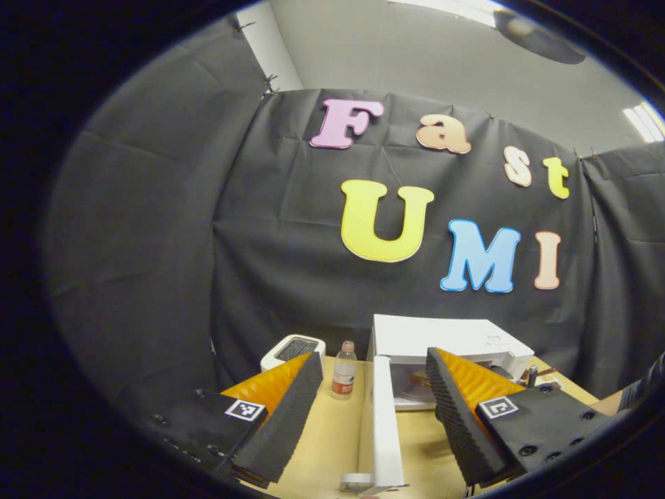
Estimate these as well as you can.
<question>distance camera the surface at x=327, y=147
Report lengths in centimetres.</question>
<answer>84.7 centimetres</answer>
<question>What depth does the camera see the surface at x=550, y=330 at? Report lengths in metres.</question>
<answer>0.620 metres</answer>
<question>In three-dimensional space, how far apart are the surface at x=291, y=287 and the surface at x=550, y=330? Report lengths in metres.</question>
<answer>1.268 metres</answer>
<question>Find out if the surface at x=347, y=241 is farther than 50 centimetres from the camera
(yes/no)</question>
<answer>Yes</answer>
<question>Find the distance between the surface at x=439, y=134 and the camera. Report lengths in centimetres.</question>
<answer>78.9 centimetres</answer>
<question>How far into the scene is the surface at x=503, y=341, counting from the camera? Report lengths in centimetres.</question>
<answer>42.9 centimetres</answer>
